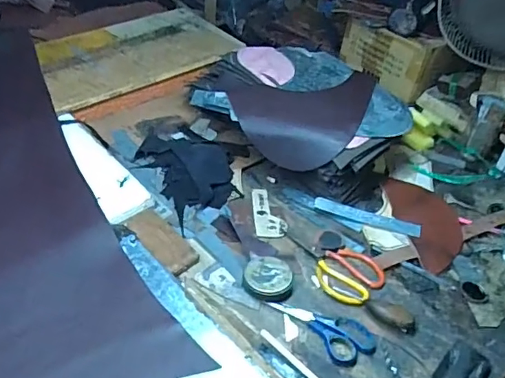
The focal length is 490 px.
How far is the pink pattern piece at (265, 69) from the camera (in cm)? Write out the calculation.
Endpoints: (244, 47), (287, 82)
Physical size: about 12.2 cm
Size in the image = sqrt((287 - 244)^2 + (82 - 47)^2) = 55 px
Depth = focal length * physical size / size in the image = 490 * 12.2 / 55 = 108.7 cm
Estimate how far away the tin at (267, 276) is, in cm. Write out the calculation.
Endpoints: (242, 278), (293, 278)
Physical size: about 7.8 cm
Size in the image = 293 - 242 = 51 px
Depth = focal length * physical size / size in the image = 490 * 7.8 / 51 = 74.9 cm
